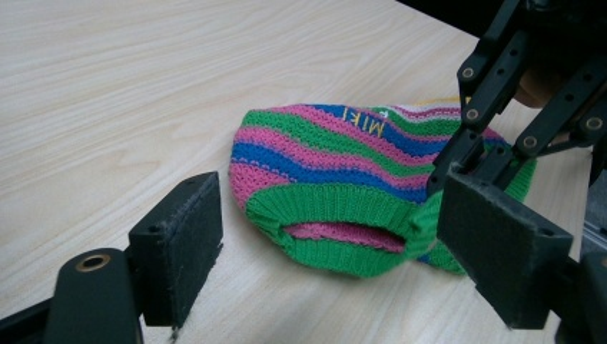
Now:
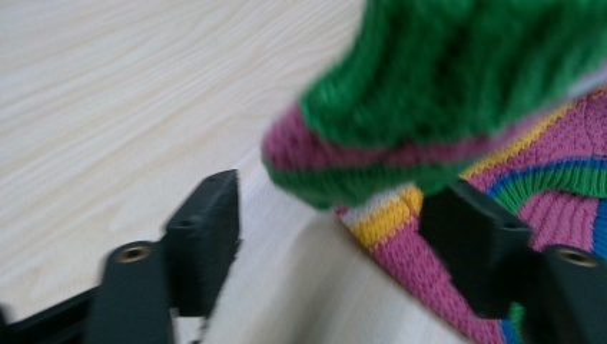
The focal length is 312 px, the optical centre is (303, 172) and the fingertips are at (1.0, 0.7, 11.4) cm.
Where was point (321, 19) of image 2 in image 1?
[344, 28]
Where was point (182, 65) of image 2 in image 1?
[232, 44]
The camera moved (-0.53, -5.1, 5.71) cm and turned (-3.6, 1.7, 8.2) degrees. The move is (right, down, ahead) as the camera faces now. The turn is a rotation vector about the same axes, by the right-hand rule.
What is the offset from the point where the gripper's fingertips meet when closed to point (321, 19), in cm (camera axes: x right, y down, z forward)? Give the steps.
Match in image 1: (344, 28)
Lens distortion: small
With the camera's turn undone = (344, 28) rotated by (3.6, -1.7, -8.2) degrees = (313, 0)
Parallax in y = 0 - 19 = -19 px
Pixels from centre = 0 - 172 = -172 px
Depth = (focal length * move down - pixels from centre * move ahead) / parallax = (312 * (-5.1) - (-172) * 5.71) / (-19) = (-1591.2 - (-982.12)) / (-19) = -609.08 / (-19) = 32.1 cm
Right of the camera = (x - centre x) * depth / focal length = (321 - 303) * 32.1 / 312 = 1.9 cm
Down from the camera = (y - centre y) * depth / focal length = (19 - 172) * 32.1 / 312 = -15.7 cm
From the fingertips = (right, down, depth) - fingertips = (1.9, -15.7, 32.1) - (1.0, 0.7, 11.4) = (0.9, -16.4, 20.7) cm
Between the fingers? no
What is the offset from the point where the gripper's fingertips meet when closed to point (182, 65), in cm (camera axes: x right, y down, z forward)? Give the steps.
Match in image 1: (232, 44)
Lens distortion: small
With the camera's turn undone = (232, 44) rotated by (3.6, -1.7, -8.2) degrees = (200, 32)
Parallax in y = 32 - 65 = -33 px
Pixels from centre = 32 - 172 = -140 px
Depth = (focal length * move down - pixels from centre * move ahead) / parallax = (312 * (-5.1) - (-140) * 5.71) / (-33) = (-1591.2 - (-799.4)) / (-33) = -791.8 / (-33) = 24.0 cm
Right of the camera = (x - centre x) * depth / focal length = (182 - 303) * 24.0 / 312 = -9.3 cm
Down from the camera = (y - centre y) * depth / focal length = (65 - 172) * 24.0 / 312 = -8.2 cm
From the fingertips = (right, down, depth) - fingertips = (-9.3, -8.2, 24.0) - (1.0, 0.7, 11.4) = (-10.3, -8.9, 12.6) cm
Between the fingers? no
